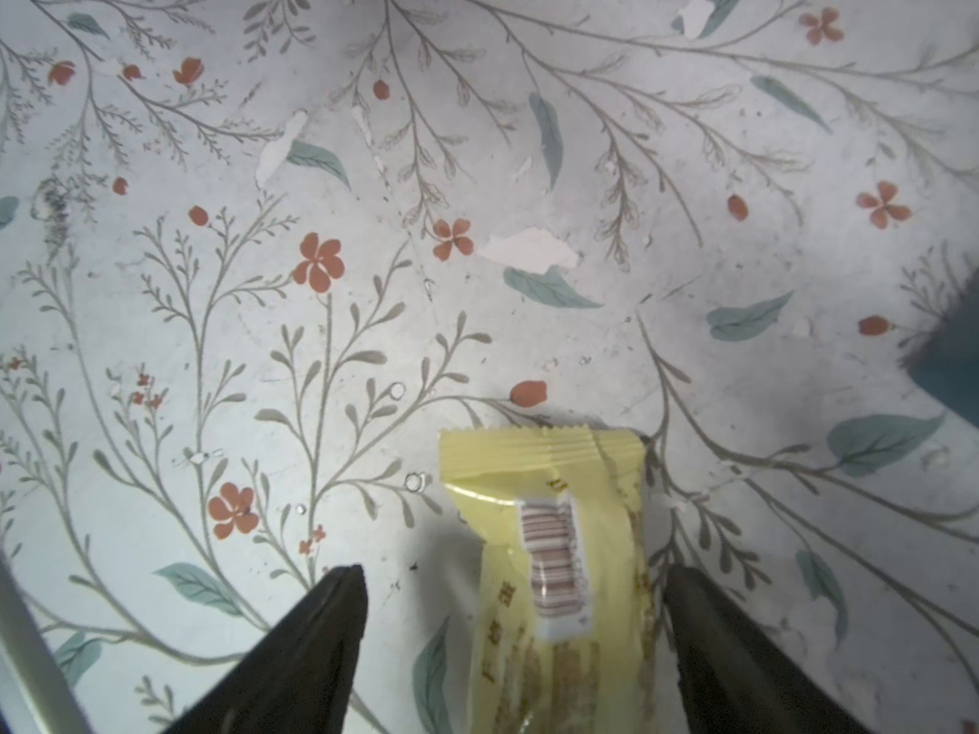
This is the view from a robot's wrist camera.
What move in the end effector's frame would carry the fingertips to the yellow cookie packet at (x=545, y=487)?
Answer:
right 6 mm, up 23 mm, forward 8 mm
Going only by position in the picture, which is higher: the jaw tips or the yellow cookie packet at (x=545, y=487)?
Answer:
the yellow cookie packet at (x=545, y=487)
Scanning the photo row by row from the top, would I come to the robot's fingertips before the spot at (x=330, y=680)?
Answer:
yes
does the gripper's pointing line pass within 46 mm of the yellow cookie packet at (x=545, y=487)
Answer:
yes
